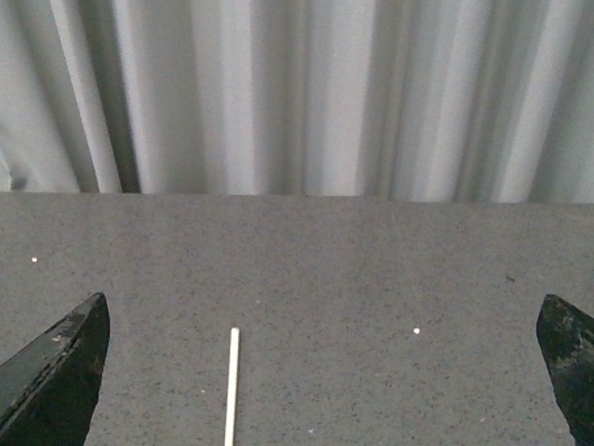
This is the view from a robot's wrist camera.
- offset from gripper axis to the stick (inches; use signs: + is right and down): -1.6, 11.2
- jaw tips to the stick forward along the gripper's axis (inches): 10.8
